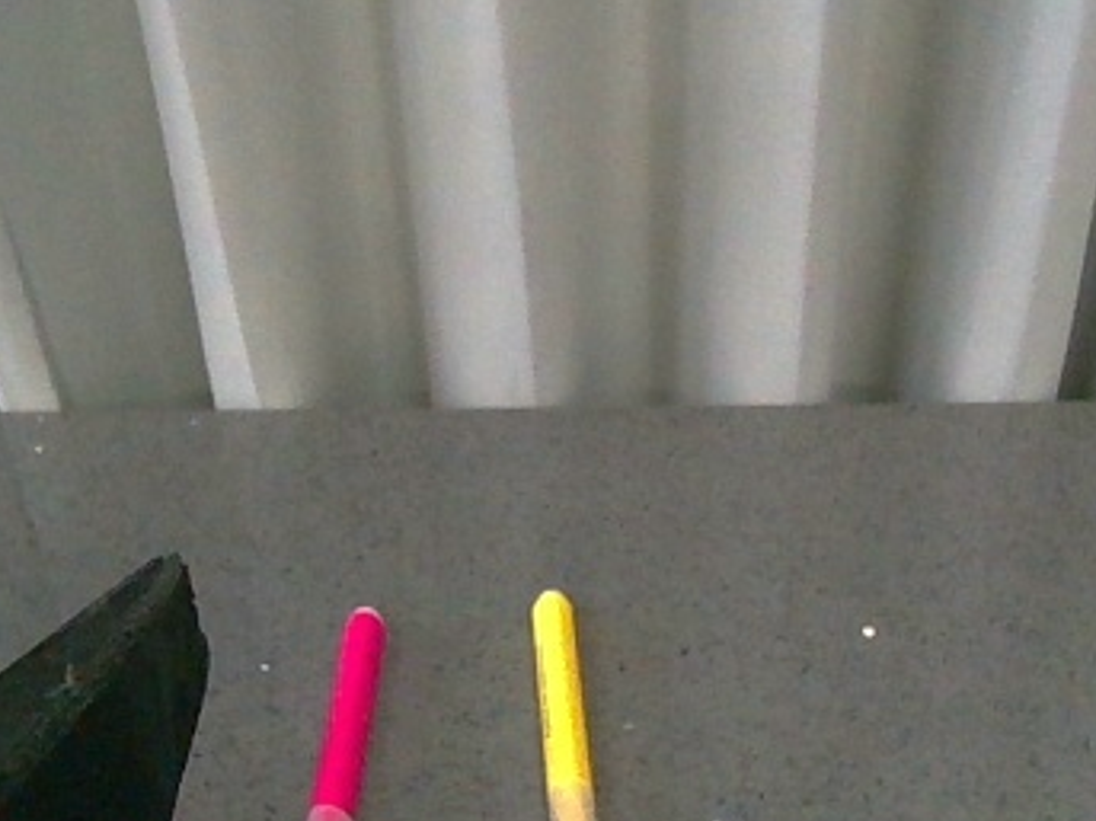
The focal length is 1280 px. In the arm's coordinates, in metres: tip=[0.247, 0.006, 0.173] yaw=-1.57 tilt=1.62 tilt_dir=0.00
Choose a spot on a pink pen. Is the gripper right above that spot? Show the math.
Pink pen: at (337, 781)
Spot straight below the gripper: below the image
Error right in the image ≈ -0.106 m
Error up in the image ≈ 0.235 m
Image right, in the arm's axes = (cos(yaw), sin(yaw)) = (cos(-1.57), sin(-1.57)) = (0.001, -1.000)
Image up, in the arm's axes = (-sin(yaw), cos(yaw)) = (1.000, 0.001)
Move = error right × image right + error up × image up = -0.106 × (0.001, -1.000) + 0.235 × (1.000, 0.001) = (0.235, 0.106) m
New position = tip + move = (0.247, 0.006) + (0.235, 0.106) = (0.482, 0.112) m
Length of the move = √(0.235² + 0.106²) = 0.258 m
Lined up (within 0.02 m)? 0.258 ≥ 0.02, so no
